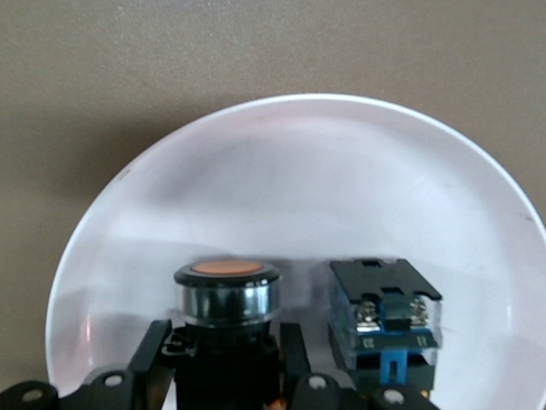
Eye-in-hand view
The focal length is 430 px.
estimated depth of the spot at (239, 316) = 5in
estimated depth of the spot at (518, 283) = 6in
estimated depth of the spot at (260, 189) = 6in
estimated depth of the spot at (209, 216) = 6in
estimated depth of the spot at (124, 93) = 6in
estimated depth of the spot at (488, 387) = 7in
